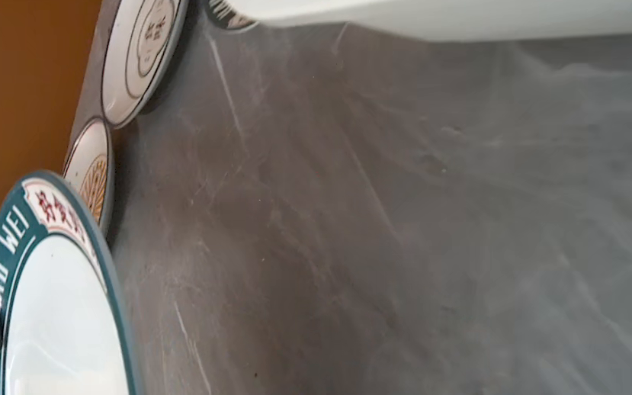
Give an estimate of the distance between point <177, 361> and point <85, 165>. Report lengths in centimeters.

About 32.4 cm

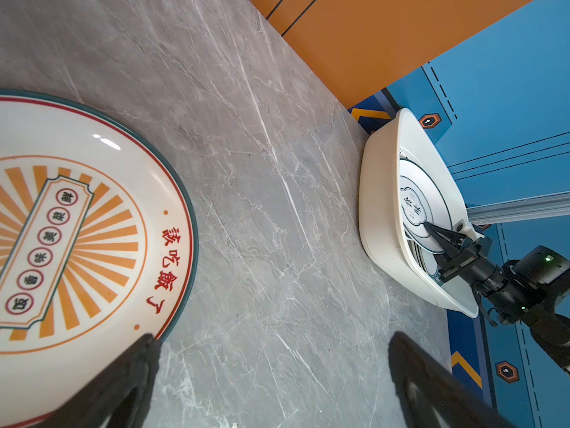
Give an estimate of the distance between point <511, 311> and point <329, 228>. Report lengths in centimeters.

About 35.5 cm

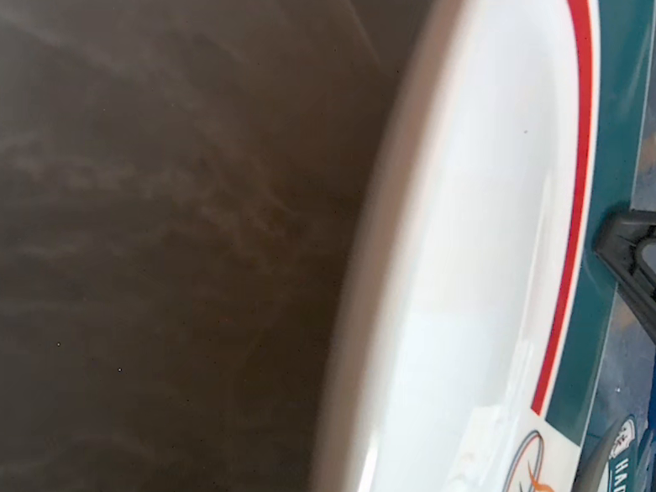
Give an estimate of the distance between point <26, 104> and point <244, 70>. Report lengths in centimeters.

About 3.3 cm

